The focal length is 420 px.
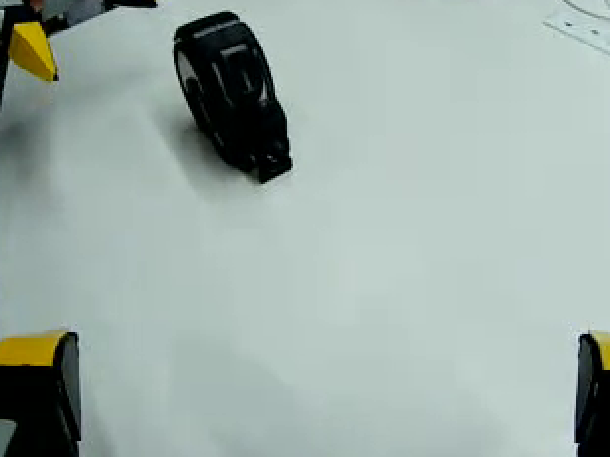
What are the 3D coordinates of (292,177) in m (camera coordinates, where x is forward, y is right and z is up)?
(0.261, -0.008, 0.032)

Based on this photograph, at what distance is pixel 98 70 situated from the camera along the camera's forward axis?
388 mm

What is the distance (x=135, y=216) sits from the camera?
0.248 meters

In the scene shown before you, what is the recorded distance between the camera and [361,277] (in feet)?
0.689

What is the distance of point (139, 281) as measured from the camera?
0.714 feet

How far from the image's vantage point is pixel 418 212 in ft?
0.766

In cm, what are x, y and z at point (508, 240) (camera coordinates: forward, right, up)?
(21.4, 11.1, -1.0)

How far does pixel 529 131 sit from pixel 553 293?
13.7 centimetres

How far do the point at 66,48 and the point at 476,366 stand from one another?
21.85 inches

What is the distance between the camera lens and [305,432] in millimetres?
163

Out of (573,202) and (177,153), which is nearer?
(573,202)

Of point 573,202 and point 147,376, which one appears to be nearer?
point 147,376

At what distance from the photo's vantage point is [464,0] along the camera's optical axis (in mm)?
437

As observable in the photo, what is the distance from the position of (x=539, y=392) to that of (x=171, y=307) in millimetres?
180

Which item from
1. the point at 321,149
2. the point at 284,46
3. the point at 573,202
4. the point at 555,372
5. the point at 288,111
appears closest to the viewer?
the point at 555,372

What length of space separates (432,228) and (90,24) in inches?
21.43

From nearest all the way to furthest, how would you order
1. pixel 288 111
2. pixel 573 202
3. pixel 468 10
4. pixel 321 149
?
pixel 573 202 < pixel 321 149 < pixel 288 111 < pixel 468 10

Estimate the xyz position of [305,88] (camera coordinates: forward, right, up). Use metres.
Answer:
(0.326, 0.001, 0.113)

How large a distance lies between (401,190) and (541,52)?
9.84 inches

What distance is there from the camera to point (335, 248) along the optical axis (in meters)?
0.224

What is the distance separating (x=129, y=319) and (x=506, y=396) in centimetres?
18.3

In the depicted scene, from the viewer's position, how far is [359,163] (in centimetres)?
26.4

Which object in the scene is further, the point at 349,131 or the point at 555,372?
the point at 349,131
